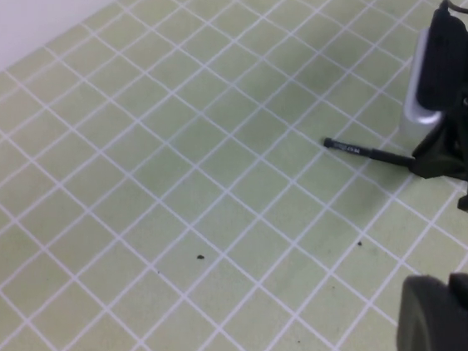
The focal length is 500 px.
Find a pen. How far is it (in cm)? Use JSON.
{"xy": [367, 153], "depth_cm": 48.4}
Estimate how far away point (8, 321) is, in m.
0.401
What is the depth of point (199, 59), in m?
0.537
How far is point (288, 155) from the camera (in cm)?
48.2
